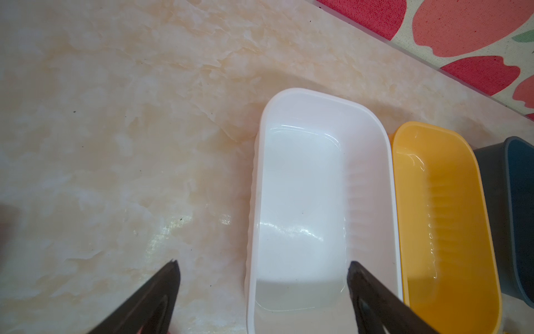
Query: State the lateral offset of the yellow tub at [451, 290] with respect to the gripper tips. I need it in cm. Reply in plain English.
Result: The side offset from the fingertips to the yellow tub at [451, 290] works out to 27.6 centimeters to the right.
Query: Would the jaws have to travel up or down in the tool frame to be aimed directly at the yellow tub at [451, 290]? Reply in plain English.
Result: To aim directly at the yellow tub at [451, 290], the end effector must shift, in its own frame, down.
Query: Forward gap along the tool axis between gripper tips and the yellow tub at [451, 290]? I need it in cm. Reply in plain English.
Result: The forward distance from the fingertips along the gripper's pointing direction to the yellow tub at [451, 290] is 10.1 centimeters.
